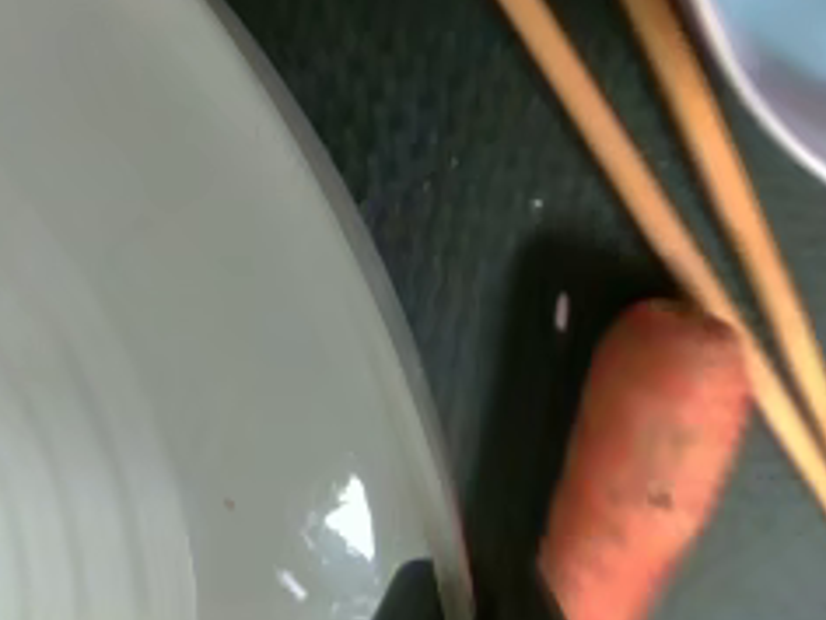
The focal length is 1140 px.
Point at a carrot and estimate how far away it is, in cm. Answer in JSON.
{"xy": [670, 390], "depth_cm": 21.0}
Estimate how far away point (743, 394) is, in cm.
21.4
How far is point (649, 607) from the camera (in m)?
0.249
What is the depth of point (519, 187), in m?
0.228
